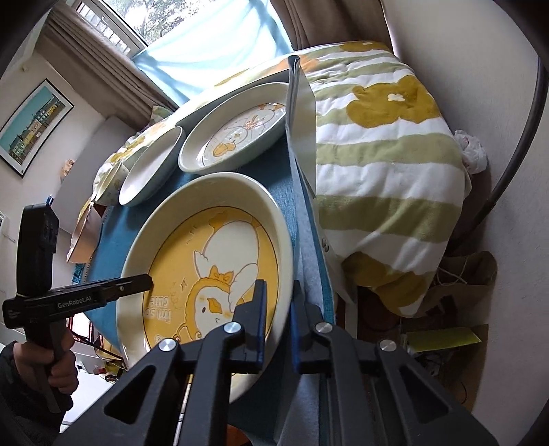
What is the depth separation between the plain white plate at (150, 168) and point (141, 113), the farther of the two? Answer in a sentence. The offset in depth of point (141, 113) relative to the plain white plate at (150, 168) is 0.953 metres.
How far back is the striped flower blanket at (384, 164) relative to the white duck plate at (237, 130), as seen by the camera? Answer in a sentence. Depth-wise, the striped flower blanket at (384, 164) exceeds the white duck plate at (237, 130) by 0.091 metres.
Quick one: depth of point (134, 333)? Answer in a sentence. In camera coordinates, point (134, 333) has a depth of 0.158 metres.
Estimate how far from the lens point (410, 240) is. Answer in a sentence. Along the camera's viewing axis, point (410, 240) is 0.329 metres out.
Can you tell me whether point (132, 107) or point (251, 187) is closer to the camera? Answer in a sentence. Looking at point (132, 107) and point (251, 187), what sits nearer the lens is point (251, 187).
